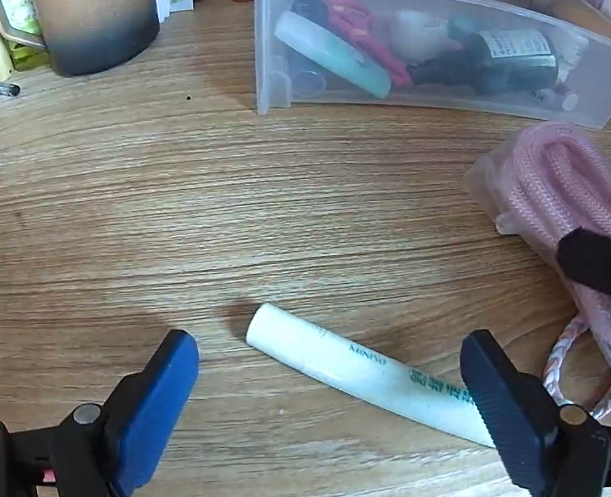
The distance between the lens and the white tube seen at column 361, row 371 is 11.5 centimeters.
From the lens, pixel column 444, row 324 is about 13.6 centimeters away.
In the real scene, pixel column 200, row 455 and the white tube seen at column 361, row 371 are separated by 5.9 centimeters, point to point.
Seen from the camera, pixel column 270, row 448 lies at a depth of 11.0 centimeters.
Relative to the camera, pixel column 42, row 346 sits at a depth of 12.2 centimeters.
